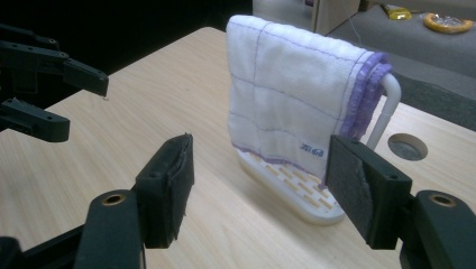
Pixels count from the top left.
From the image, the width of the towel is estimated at 12.5 cm.
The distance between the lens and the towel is 20.3 cm.
